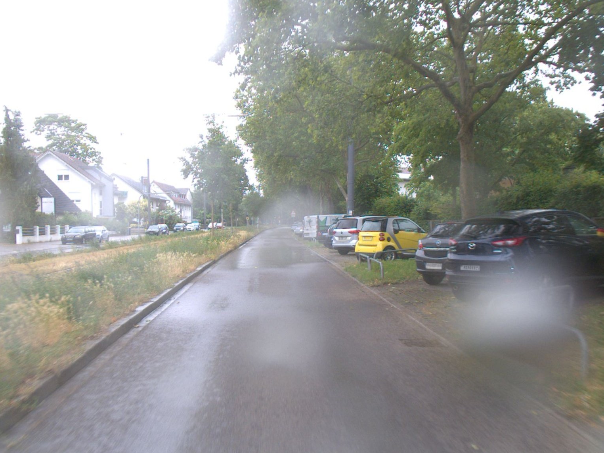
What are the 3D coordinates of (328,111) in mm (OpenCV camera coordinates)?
(914, -3775, 22024)

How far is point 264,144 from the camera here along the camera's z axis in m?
47.8

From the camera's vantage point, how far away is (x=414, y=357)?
730 cm

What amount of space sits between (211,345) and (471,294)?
544 centimetres

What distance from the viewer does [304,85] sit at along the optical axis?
70.5ft

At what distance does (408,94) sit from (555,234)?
15.7 metres

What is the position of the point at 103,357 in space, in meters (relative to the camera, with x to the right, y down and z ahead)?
(-2.18, 1.37, 6.96)

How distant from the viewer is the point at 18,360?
19.0 feet

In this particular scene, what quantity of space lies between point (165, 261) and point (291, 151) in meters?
31.4

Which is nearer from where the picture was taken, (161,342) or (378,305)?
(161,342)

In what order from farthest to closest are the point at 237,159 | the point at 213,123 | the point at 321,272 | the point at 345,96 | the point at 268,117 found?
1. the point at 268,117
2. the point at 237,159
3. the point at 213,123
4. the point at 345,96
5. the point at 321,272

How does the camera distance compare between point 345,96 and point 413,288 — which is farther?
point 345,96

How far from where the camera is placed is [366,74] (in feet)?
73.4

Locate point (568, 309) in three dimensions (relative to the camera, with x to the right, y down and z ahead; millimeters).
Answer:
(3902, 1165, 9566)

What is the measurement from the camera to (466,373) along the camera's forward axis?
654cm

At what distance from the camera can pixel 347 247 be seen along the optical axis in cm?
2771

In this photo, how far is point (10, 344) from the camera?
20.0 ft

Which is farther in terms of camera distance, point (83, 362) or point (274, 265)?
point (274, 265)

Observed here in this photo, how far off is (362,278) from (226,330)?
24.5 feet

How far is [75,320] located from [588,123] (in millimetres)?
12371

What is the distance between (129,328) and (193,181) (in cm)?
2505

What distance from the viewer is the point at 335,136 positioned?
23.9m

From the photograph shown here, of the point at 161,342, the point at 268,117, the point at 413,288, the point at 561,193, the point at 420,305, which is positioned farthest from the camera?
the point at 268,117
